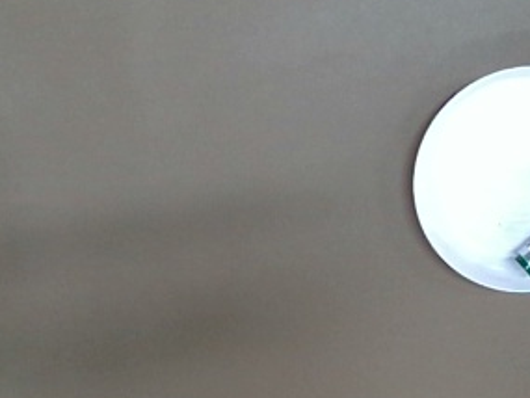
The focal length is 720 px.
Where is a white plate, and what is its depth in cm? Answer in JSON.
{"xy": [529, 140], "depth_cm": 58.6}
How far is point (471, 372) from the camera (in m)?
0.628
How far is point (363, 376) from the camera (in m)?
0.632
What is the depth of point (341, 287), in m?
0.618
